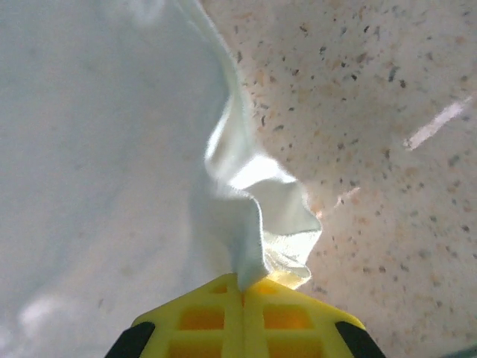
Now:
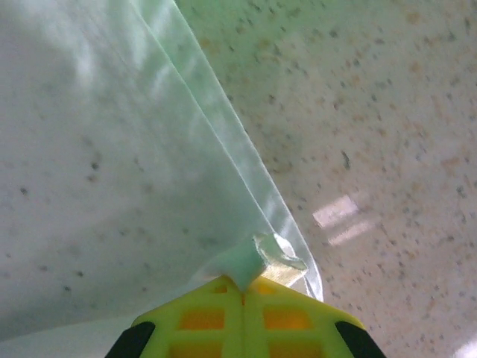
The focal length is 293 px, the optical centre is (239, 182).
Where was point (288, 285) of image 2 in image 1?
moved
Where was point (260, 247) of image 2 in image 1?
moved
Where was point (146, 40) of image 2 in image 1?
out of view
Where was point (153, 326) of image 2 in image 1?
on the gripper
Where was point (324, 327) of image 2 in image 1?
on the gripper
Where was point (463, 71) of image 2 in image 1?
out of view
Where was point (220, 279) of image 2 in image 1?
on the gripper
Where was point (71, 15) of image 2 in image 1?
out of view
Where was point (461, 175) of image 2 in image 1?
out of view
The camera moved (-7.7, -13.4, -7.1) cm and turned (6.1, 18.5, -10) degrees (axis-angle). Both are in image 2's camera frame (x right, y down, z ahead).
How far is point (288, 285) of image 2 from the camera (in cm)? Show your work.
Match in image 1: it moved, so can't triangulate
Estimated depth ~ 10.5 cm
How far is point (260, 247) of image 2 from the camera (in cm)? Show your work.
Match in image 1: it moved, so can't triangulate
Estimated depth ~ 9.6 cm
